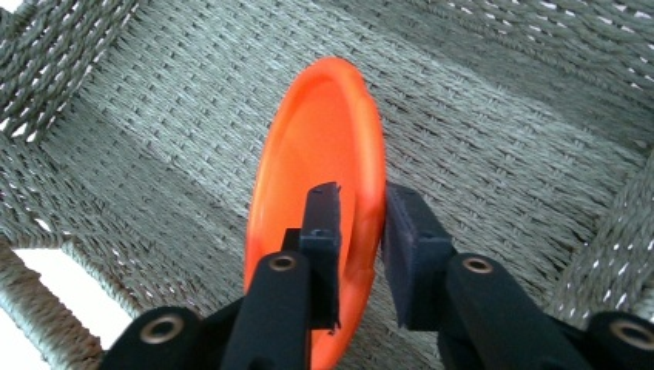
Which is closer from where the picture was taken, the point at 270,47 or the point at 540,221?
the point at 540,221

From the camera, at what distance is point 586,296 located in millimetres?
158

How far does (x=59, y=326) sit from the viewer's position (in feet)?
0.417

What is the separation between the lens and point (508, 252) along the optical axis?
0.196m

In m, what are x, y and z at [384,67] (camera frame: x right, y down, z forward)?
(0.040, -0.082, 0.233)

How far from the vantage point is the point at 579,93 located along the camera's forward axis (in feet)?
0.667

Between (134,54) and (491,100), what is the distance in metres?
0.280

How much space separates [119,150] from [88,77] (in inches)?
2.97

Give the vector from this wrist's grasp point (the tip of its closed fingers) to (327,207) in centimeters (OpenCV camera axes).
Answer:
(-0.9, -0.1, -2.6)

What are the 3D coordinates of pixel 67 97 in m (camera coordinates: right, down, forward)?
(-0.217, -0.073, 0.278)

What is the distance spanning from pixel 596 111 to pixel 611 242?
0.270 ft

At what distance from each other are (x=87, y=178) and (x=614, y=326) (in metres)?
0.322

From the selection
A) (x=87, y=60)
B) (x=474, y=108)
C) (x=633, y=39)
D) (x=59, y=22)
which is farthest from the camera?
(x=87, y=60)

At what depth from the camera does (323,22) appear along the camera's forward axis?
0.249 m

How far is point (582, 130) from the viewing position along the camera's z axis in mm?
199

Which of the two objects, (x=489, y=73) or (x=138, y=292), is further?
(x=489, y=73)

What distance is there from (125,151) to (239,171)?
0.331 ft

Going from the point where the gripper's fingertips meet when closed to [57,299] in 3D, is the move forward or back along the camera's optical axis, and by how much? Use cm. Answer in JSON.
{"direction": "forward", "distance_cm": 2.5}

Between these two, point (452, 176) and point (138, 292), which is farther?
point (452, 176)

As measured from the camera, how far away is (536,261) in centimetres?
19.2

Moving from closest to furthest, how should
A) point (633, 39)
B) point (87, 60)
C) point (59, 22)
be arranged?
1. point (633, 39)
2. point (59, 22)
3. point (87, 60)

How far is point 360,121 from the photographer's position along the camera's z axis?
98 millimetres

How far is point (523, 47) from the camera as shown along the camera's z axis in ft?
0.696

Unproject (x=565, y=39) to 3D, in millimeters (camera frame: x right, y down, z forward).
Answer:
(136, -83, 189)

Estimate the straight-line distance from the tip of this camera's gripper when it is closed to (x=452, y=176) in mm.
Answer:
122

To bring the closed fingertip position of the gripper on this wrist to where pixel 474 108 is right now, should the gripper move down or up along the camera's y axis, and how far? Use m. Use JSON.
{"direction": "up", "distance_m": 0.056}

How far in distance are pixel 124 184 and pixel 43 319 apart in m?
0.153
